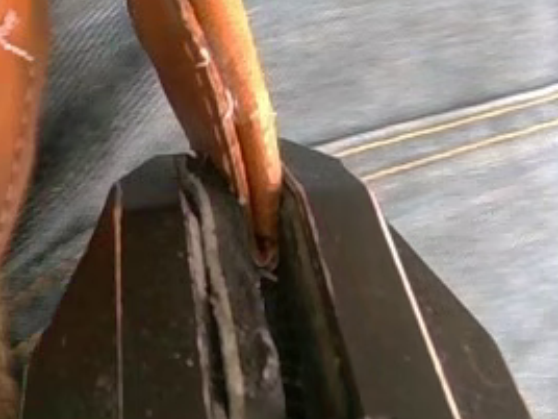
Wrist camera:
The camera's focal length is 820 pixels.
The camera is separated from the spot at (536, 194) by 18.5 cm.
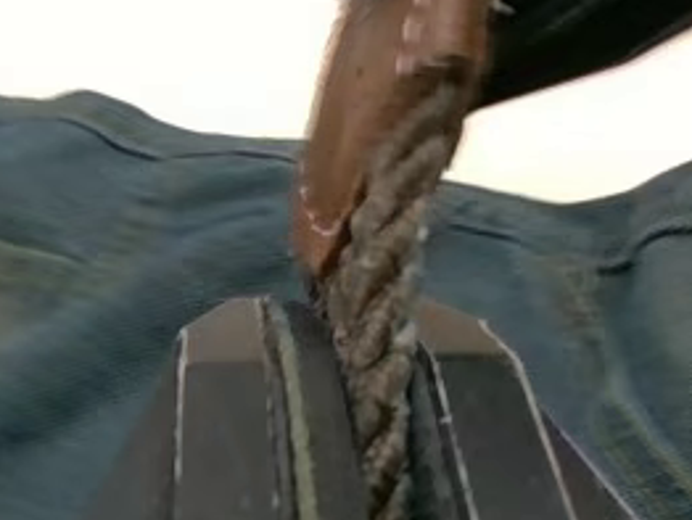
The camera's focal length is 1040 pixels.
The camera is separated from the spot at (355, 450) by 6.8 cm.
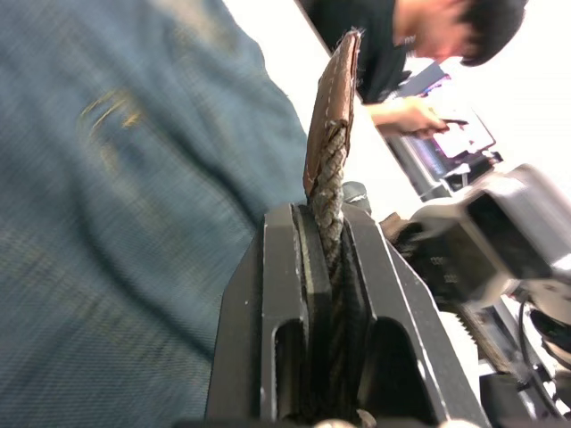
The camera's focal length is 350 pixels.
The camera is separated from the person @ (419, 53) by 87.8 cm.
